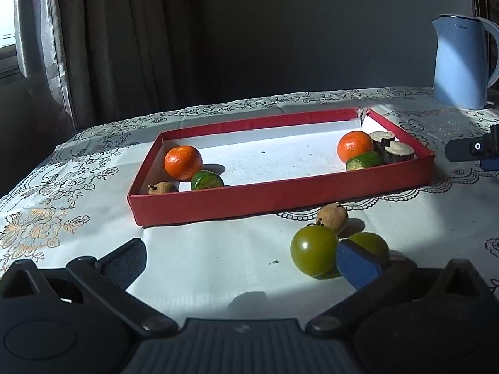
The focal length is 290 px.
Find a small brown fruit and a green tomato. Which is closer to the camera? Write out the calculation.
Small brown fruit: pixel (332, 216), depth ≈ 21.3 cm
Green tomato: pixel (315, 242), depth ≈ 18.0 cm
Depths: 18.0 < 21.3
Answer: green tomato
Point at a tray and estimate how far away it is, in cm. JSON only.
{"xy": [280, 162], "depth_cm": 35.4}
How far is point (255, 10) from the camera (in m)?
1.23
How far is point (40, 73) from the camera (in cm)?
60.7
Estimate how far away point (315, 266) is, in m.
0.18
